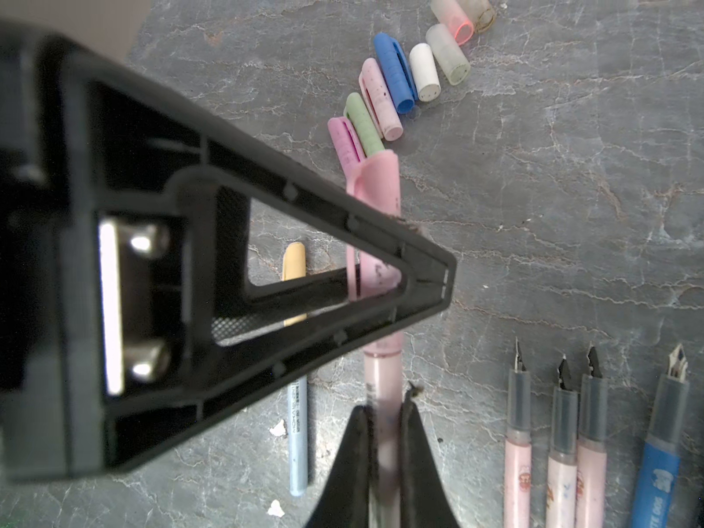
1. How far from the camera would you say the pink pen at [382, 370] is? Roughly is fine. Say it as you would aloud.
four inches
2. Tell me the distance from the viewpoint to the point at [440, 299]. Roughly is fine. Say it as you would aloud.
three inches
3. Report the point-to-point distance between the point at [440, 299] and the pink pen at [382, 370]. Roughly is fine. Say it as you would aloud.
one inch
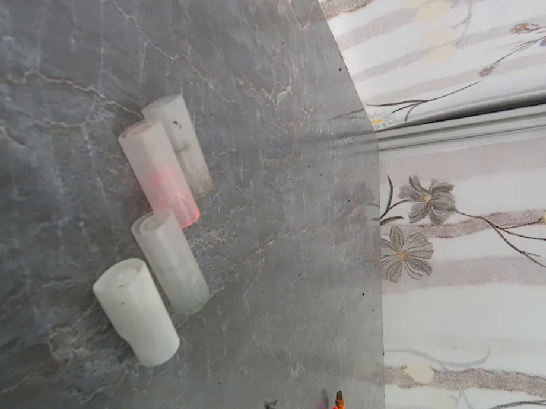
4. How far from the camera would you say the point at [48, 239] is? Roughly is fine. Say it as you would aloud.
four inches
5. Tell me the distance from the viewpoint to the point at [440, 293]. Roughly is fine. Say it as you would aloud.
twenty-nine inches
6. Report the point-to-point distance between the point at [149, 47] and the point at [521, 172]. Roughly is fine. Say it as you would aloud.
twenty-nine inches
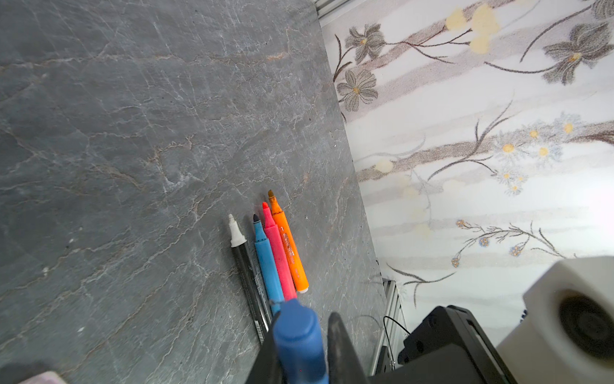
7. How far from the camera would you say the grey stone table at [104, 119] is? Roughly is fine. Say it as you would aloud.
six inches
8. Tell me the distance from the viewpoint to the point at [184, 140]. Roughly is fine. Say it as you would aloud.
eight inches
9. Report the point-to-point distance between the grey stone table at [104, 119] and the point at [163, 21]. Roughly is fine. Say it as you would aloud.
four inches
